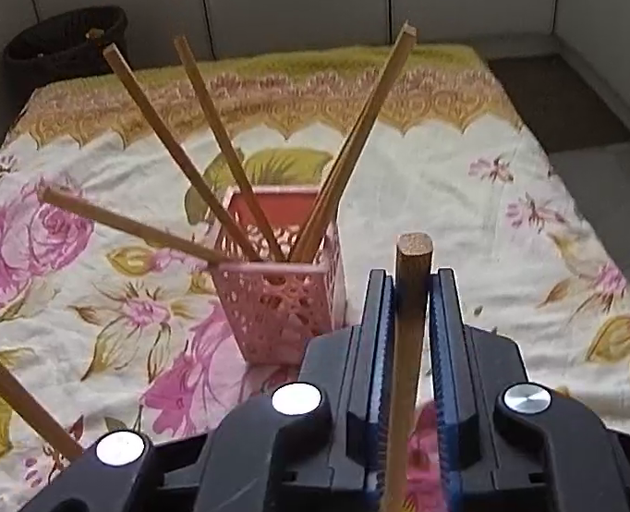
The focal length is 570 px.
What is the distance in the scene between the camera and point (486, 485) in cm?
7.2

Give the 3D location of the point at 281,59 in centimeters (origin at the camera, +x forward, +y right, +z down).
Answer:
(70.4, -4.8, -25.0)

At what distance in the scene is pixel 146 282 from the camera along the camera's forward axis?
1.537 feet

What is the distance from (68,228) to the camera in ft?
1.711

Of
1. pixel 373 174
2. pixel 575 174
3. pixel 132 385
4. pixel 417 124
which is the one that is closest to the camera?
pixel 132 385

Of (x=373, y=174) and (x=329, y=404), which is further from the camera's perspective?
(x=373, y=174)

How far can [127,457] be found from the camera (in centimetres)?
7.5

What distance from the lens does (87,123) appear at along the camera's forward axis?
644 millimetres

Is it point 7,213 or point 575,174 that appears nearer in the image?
point 7,213

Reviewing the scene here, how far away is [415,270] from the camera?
0.396 ft

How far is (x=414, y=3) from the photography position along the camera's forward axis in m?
1.165

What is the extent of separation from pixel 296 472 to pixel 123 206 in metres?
0.503

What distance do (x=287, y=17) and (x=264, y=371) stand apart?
0.978 meters

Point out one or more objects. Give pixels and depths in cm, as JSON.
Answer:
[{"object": "floral cloth", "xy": [514, 240], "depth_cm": 45.5}, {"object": "pink perforated basket", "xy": [284, 300], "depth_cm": 35.0}]

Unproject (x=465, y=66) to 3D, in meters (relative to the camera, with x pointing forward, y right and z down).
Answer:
(0.659, 0.184, -0.233)

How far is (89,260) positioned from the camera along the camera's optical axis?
0.492 m

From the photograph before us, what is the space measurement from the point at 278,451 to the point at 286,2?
1.210m

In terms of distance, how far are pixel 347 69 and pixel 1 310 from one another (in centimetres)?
48.3
